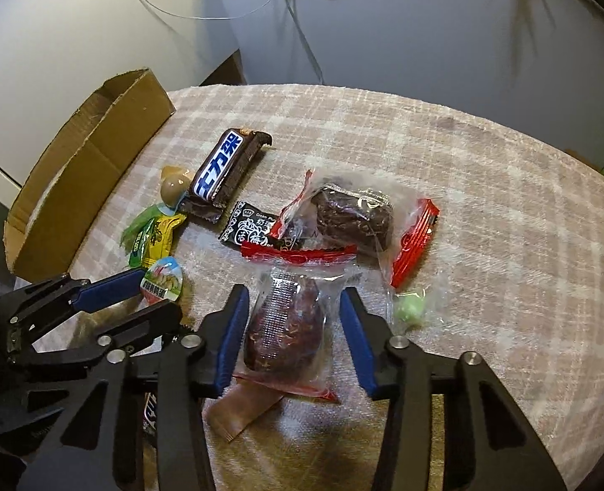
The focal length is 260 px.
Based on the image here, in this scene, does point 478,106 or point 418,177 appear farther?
point 478,106

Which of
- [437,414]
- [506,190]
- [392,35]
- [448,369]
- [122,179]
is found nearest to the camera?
[448,369]

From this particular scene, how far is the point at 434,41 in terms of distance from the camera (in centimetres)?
36.3

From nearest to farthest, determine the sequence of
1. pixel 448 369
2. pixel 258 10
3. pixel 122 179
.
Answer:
pixel 448 369 < pixel 122 179 < pixel 258 10

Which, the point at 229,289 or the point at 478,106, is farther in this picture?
the point at 478,106

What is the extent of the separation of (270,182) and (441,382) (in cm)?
15.2

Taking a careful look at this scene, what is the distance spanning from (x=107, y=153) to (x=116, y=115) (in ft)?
0.12

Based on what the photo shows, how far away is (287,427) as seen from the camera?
0.359 feet

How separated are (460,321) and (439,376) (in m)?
0.06

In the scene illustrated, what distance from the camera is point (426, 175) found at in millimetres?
150

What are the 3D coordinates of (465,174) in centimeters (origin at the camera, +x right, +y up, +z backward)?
(11.1, 4.6, -14.4)

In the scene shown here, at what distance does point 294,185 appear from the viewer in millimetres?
166

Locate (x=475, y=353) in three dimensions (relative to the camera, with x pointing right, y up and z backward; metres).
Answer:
(0.059, -0.038, -0.068)

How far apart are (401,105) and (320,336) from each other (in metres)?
0.19

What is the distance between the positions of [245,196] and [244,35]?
652 millimetres

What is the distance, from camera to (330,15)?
0.40 meters

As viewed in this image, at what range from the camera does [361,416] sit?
10.6cm

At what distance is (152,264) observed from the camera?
0.15m

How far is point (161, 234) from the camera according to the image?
0.16 meters

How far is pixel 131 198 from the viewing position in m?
0.20

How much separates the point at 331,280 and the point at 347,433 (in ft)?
0.27

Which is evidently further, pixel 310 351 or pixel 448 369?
pixel 310 351

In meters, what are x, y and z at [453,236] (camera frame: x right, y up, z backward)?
(0.088, 0.004, -0.132)
